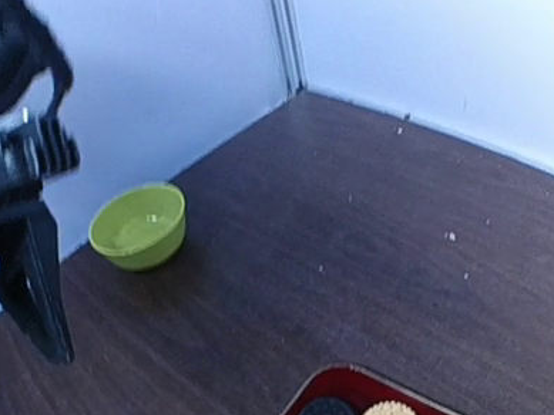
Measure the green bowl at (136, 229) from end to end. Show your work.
Actual size ≈ 10.8 cm
Edge pixels: (98, 251), (184, 208)
Apparent size = √((184 − 98)² + (251 − 208)²) = 96 px
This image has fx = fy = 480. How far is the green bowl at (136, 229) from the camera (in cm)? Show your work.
Distance from the camera = focal length × actual size ÷ apparent size = 480 × 10.8 ÷ 96 = 54.0 cm
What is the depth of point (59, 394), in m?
0.431
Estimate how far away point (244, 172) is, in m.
0.617
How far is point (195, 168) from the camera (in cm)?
64.6
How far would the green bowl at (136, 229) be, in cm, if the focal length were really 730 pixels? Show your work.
Distance from the camera = focal length × actual size ÷ apparent size = 730 × 10.8 ÷ 96 = 82.1 cm
